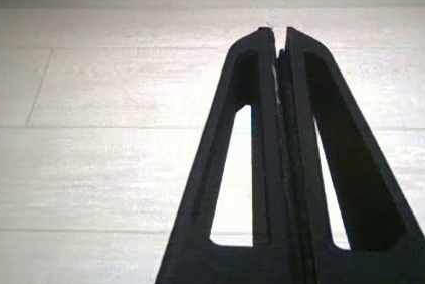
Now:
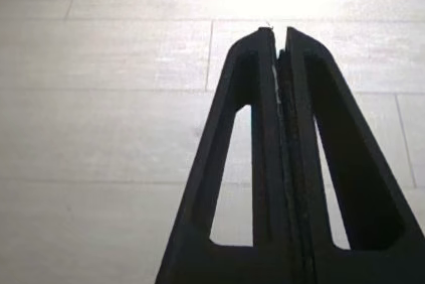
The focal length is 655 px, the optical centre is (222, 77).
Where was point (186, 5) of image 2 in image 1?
[171, 106]
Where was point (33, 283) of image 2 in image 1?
out of view
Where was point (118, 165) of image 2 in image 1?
out of view
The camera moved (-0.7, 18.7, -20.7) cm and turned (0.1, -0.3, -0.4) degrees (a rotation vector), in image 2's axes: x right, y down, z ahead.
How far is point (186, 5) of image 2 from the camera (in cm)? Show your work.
Match in image 1: (171, 106)
Lens distortion: small
Corrected for the turn = (171, 106) rotated by (-0.1, 0.3, 0.4) degrees = (174, 107)
Disparity in y = 107 − 5 = 102 px
Pixels from centre = 107 − 77 = 30 px
Depth = (focal length × move down − pixels from centre × move ahead) / disparity = (655 × 18.7 − 30 × (-20.7)) / 102 = (12248.5 − (-621)) / 102 = 12869.5 / 102 = 126.2 cm
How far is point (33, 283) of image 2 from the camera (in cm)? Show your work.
Match in image 1: out of view, so can't triangulate
Depth by eye ≈ 83.5 cm
